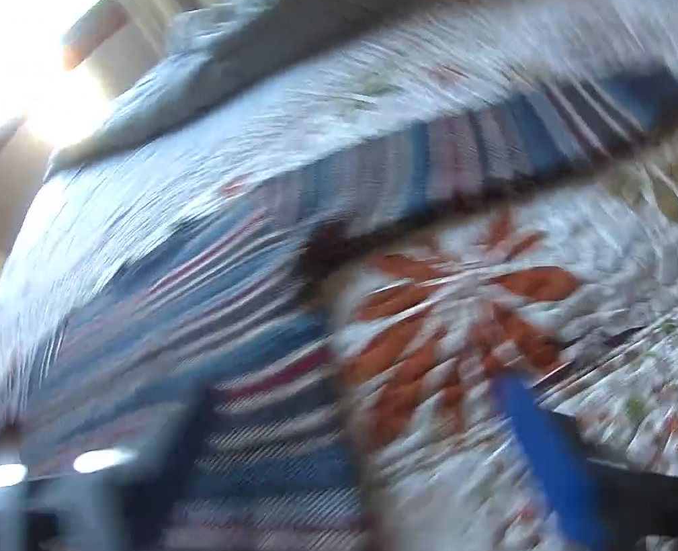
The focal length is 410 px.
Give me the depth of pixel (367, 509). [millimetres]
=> about 213 millimetres
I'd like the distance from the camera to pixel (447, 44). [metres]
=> about 0.489 metres
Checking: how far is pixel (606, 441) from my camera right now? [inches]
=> about 6.8 inches
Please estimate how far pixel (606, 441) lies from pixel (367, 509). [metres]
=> about 0.140 metres
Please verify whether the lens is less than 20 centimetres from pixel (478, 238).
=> no
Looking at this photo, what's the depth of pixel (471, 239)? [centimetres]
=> about 28.4 centimetres
